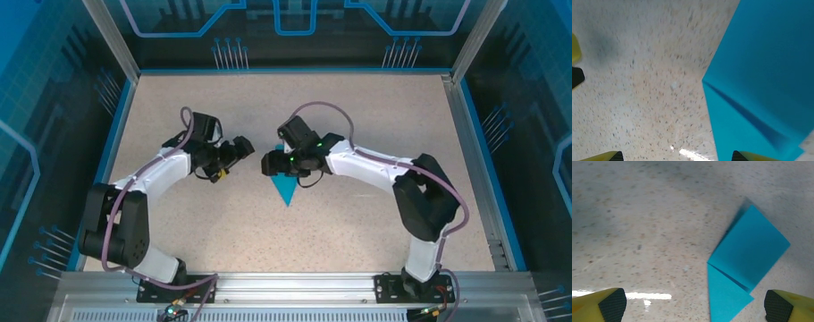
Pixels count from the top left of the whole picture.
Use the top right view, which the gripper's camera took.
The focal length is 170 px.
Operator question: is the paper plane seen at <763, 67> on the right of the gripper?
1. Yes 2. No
1
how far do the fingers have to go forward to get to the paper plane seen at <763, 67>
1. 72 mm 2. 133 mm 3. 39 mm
1
